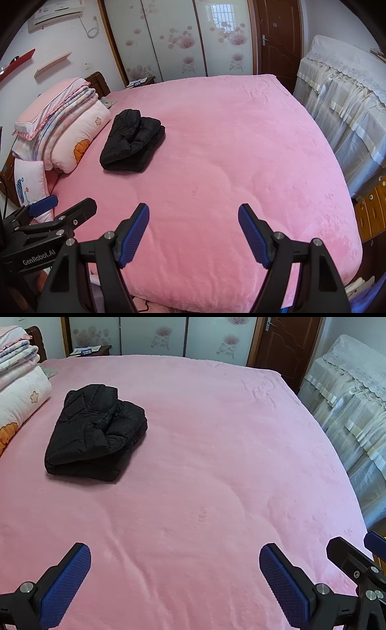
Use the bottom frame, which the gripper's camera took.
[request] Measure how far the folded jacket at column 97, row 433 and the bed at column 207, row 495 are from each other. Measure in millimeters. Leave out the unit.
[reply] 319
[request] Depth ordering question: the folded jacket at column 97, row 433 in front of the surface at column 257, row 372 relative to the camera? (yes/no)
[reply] Yes.
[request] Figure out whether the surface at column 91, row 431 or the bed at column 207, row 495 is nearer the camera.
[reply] surface at column 91, row 431
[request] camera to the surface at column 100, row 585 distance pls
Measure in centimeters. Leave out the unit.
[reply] 34.6
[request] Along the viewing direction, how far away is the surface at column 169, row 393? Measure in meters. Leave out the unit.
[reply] 0.902
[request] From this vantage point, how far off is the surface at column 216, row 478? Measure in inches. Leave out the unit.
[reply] 22.8
